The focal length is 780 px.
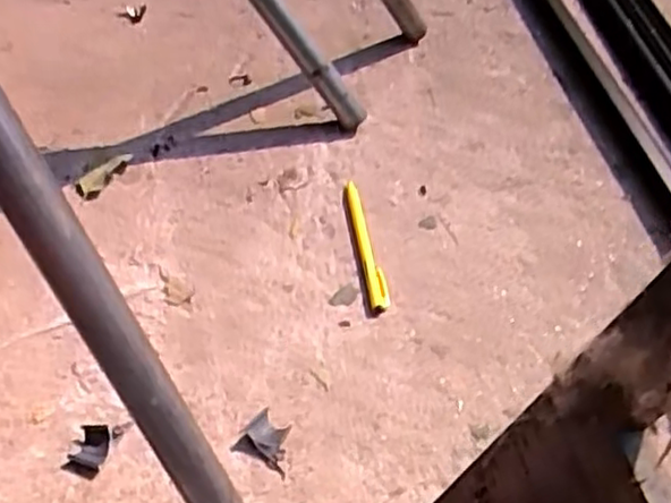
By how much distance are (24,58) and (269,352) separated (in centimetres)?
40.5

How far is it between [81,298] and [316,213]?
0.31m

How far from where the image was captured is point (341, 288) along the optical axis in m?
0.58

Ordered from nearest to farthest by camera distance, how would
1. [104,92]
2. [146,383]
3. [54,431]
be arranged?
[146,383] → [54,431] → [104,92]

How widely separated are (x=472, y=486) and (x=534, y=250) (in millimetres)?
332

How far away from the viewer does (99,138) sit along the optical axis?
2.191 feet

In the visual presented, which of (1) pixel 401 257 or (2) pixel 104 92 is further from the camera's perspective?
(2) pixel 104 92

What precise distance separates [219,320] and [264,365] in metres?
0.05

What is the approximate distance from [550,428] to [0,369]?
0.40 meters

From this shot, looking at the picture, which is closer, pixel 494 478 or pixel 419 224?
pixel 494 478

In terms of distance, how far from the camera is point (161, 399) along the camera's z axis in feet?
1.20

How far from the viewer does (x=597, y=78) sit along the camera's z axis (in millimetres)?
783

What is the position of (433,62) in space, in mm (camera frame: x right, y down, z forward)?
(95, -183, 754)

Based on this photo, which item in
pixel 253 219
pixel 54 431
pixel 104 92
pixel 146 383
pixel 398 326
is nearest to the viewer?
pixel 146 383

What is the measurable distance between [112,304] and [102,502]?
0.647 feet

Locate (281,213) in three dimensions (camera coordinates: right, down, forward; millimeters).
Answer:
(-43, -31, 630)

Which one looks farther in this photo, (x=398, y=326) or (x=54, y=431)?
(x=398, y=326)

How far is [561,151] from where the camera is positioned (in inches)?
26.84

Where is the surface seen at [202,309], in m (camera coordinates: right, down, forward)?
(-0.096, 0.042, 0.569)

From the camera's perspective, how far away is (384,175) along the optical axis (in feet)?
2.16

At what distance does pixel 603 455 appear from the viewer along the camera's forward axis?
251mm

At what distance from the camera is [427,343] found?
55.8 centimetres

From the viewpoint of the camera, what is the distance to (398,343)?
556 millimetres
